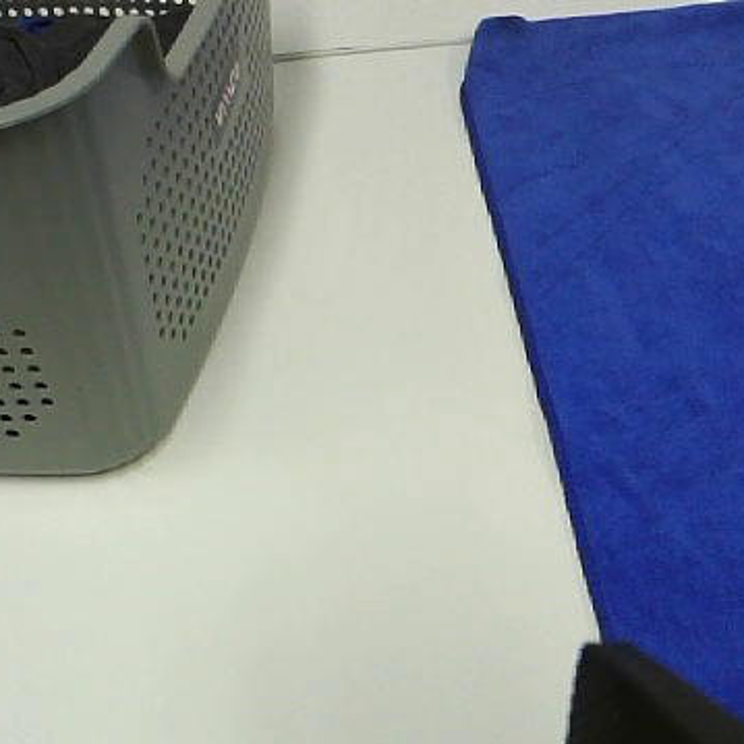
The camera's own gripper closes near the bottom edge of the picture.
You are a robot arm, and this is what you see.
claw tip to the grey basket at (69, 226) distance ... 0.272 meters.
